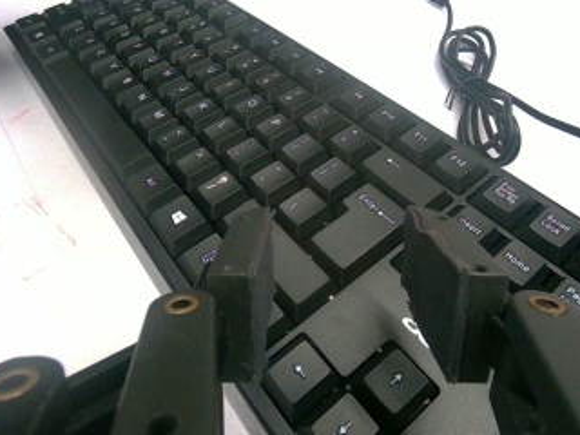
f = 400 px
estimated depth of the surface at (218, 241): 5.5 in
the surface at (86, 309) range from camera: 5.9 in
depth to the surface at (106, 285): 6.1 in
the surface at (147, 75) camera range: 8.3 in
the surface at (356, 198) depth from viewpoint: 5.7 in
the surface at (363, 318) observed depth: 4.8 in
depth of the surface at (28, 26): 10.0 in
